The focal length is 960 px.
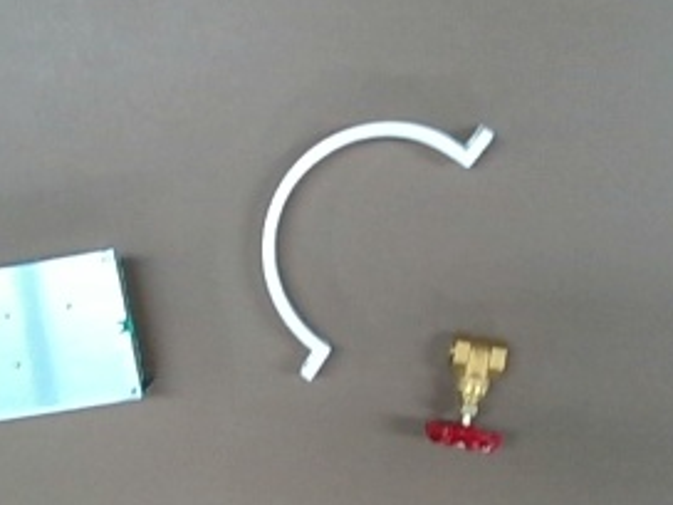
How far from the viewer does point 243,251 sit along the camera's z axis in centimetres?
64.8

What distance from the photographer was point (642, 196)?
2.115 feet

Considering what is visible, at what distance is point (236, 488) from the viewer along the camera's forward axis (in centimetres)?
66.8

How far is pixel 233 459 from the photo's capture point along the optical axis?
0.666m

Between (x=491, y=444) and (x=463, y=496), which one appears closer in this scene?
(x=491, y=444)

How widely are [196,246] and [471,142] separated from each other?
0.193 metres

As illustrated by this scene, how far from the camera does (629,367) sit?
2.161 feet

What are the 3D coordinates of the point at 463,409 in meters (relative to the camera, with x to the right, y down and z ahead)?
(0.083, 0.104, 0.633)

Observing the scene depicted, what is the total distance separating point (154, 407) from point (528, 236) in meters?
0.281

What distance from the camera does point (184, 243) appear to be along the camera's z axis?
647 mm

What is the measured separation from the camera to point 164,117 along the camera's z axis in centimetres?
63.7

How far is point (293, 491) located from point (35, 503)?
185mm

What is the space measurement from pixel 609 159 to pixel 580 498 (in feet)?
0.767

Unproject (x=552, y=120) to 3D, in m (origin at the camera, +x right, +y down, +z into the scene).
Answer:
(0.140, -0.085, 0.638)

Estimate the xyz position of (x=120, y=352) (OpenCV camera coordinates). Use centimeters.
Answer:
(-14.2, 6.6, 61.8)

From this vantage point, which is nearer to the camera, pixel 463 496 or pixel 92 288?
pixel 92 288

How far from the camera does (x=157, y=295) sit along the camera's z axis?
2.137ft

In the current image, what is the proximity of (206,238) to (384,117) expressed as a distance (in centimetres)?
14.3

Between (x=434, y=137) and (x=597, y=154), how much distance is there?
0.112m

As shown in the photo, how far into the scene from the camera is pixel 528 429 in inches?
26.12
